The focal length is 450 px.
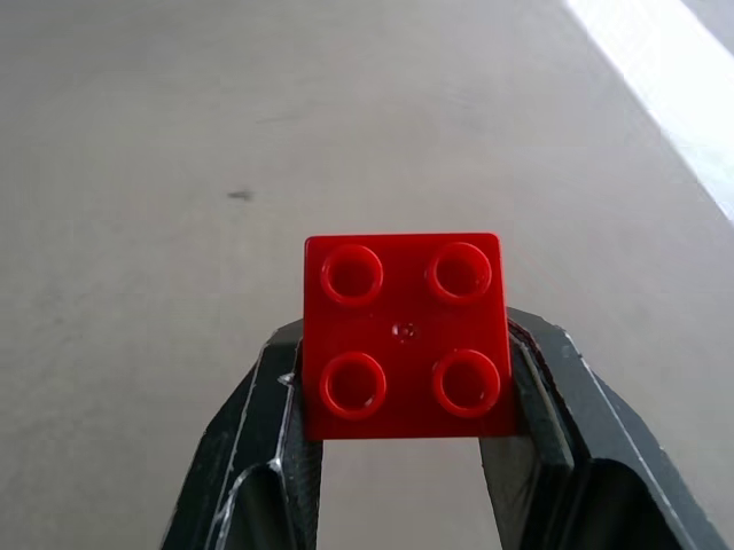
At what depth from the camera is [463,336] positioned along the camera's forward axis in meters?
0.070

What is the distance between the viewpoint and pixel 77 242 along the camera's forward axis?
15.9cm

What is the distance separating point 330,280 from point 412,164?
0.383 ft

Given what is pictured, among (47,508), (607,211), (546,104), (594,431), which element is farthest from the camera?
(546,104)

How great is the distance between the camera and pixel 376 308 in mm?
71

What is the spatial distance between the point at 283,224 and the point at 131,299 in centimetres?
5.7

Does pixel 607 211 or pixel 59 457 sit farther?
pixel 607 211

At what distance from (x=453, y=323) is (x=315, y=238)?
0.025 meters

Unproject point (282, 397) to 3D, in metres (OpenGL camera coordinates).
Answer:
(-0.011, -0.017, -0.065)

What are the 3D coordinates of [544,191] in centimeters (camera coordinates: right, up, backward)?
(7.0, 3.2, -17.5)

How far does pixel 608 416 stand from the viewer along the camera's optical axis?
6.0cm

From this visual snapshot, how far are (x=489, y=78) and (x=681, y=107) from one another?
0.085 meters

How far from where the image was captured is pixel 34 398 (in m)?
0.135

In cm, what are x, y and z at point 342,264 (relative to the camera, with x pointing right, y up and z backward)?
(-0.3, 0.2, -7.2)

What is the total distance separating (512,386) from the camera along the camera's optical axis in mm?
69

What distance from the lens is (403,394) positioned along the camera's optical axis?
0.069 meters

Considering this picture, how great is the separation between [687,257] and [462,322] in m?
0.139

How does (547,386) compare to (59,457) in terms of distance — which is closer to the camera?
(547,386)

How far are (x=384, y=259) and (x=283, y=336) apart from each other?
23 mm

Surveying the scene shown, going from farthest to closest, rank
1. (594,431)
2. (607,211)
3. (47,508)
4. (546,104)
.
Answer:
(546,104)
(607,211)
(47,508)
(594,431)

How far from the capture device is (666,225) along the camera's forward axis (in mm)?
170

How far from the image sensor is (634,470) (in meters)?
0.055

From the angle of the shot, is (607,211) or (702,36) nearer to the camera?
(607,211)
